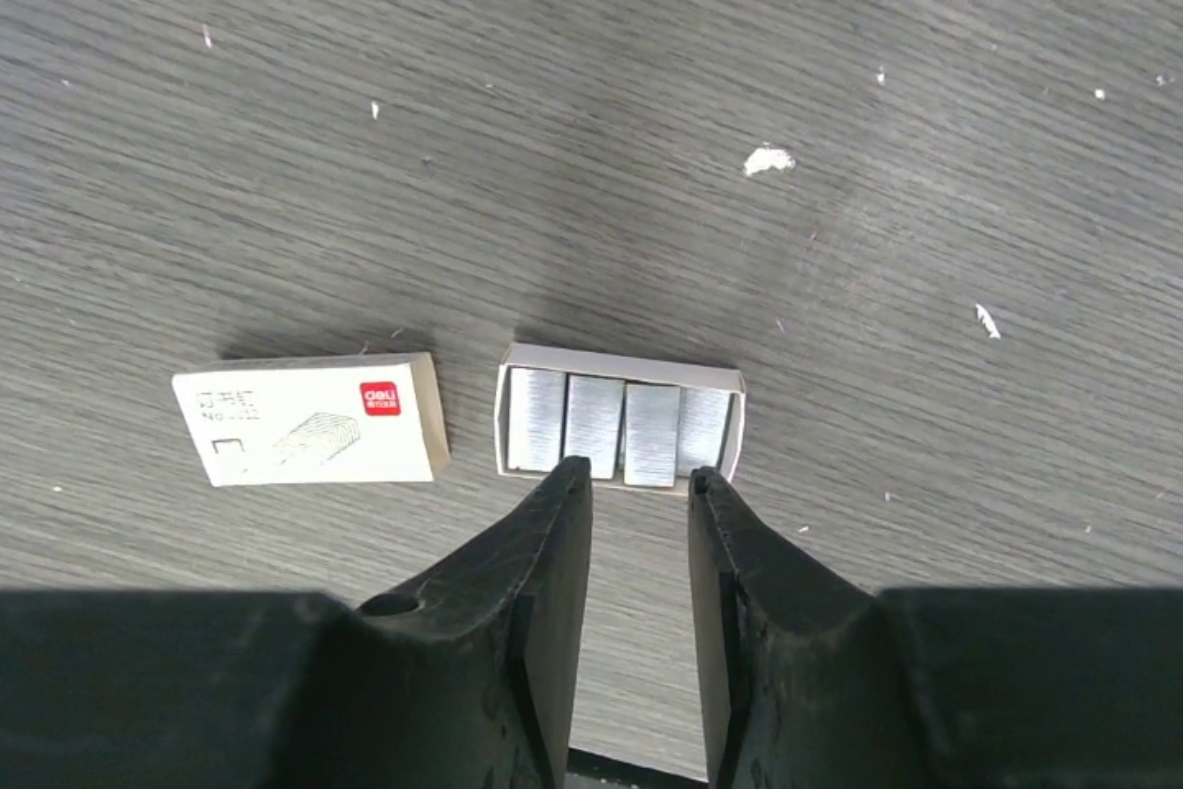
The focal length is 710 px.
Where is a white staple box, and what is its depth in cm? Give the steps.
Pixel: (296, 419)
Endpoints: (188, 426), (442, 416)
Size in the image = √((442 − 188)² + (426 − 416)²) = 254 px
Real size ≈ 5.7 cm
Depth = focal length × real size / size in the image = 710 × 5.7 / 254 = 15.9 cm
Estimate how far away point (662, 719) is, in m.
0.23
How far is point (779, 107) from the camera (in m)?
0.15
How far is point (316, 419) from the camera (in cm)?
16.2
